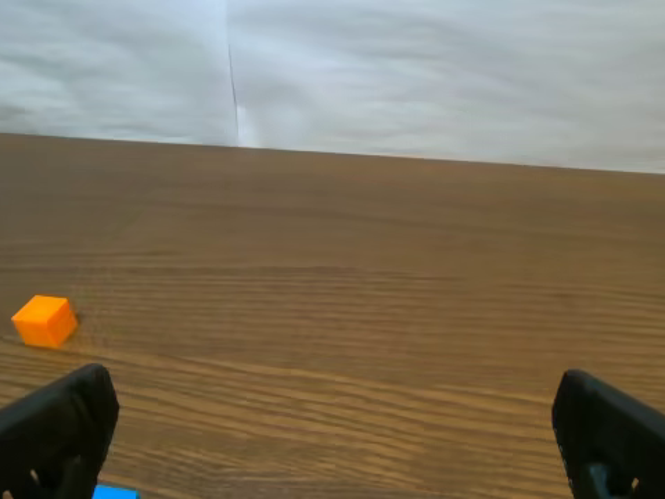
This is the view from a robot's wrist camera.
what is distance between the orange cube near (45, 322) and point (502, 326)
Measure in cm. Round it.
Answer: approximately 34 centimeters
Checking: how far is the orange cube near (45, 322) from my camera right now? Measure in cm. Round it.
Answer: approximately 32 centimeters
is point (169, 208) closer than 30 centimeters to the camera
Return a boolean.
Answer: false
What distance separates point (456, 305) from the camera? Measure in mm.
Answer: approximately 370 millimeters
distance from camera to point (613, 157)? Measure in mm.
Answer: approximately 579 millimeters
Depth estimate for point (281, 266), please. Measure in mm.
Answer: approximately 415 millimeters
